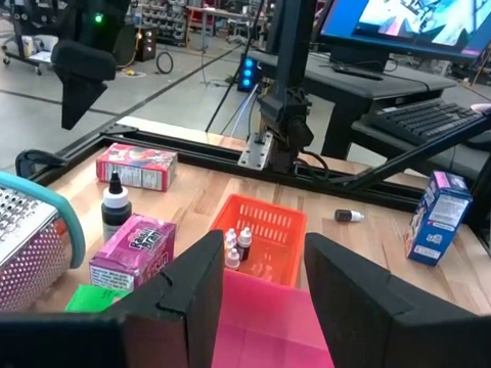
Give me the side offset to the box near (444, 202), measured from the fingertips. In millimetres, please. Leave out the unit. Positive means left. -> -273
How close are the fingertips to the pink tray near (269, 335), distance-wise? In millimetres, please. Leave out the unit. -> 282
Please report the left/right offset of the label near (115, 280) from the gripper. In millimetres, please. Leave out the unit. Count left as positive. -> +99
How far away along the pointing direction is the box near (444, 202) from the gripper fingertips? In millimetres, please. Leave out the unit. -> 317
tell me up or down in the wrist image to point at the label near (115, 280) -> down
I'm aiming for the orange basket near (276, 223): left or right from here? -> right
